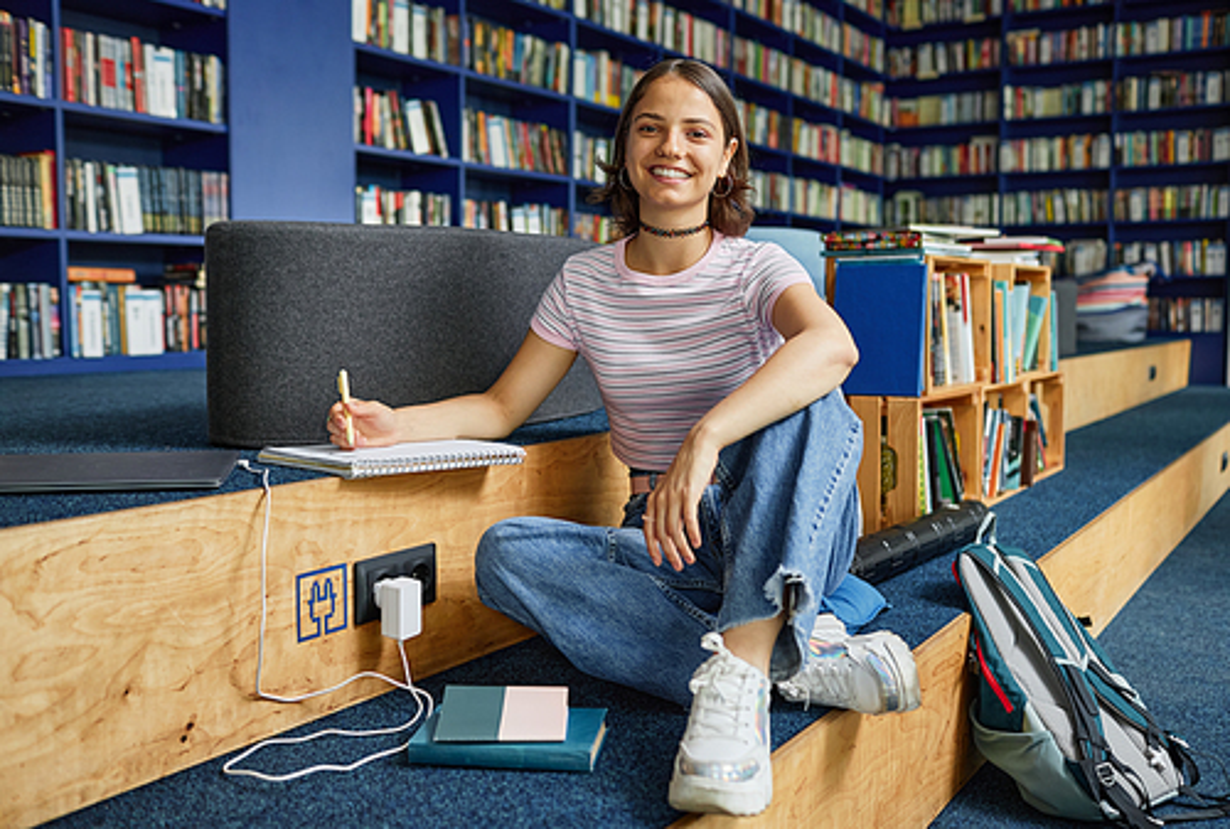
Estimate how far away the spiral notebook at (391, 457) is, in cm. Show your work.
Opposite edges: (260, 462), (526, 452)
Actual size ≈ 32.7 cm
Size in the image = √((526 - 260)² + (462 - 452)²) = 266 px
Focal length ≈ 1000 px
Depth = focal length · actual size / size in the image = 1000 · 32.7 / 266 = 122.9 cm
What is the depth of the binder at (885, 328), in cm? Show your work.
Opposite edges: (879, 259), (879, 395)
Actual size ≈ 26.0 cm
Size in the image = 395 - 259 = 136 px
Depth = focal length · actual size / size in the image = 1000 · 26.0 / 136 = 191.2 cm
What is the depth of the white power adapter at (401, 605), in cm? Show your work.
Opposite edges: (400, 576), (400, 641)
Actual size ≈ 8.0 cm
Size in the image = 641 - 576 = 65 px
Depth = focal length · actual size / size in the image = 1000 · 8.0 / 65 = 123.1 cm
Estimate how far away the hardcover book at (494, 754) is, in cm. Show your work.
Opposite edges: (410, 737), (603, 742)
Actual size ≈ 19.9 cm
Size in the image = √((603 - 410)² + (742 - 737)²) = 193 px
Depth = focal length · actual size / size in the image = 1000 · 19.9 / 193 = 103.1 cm
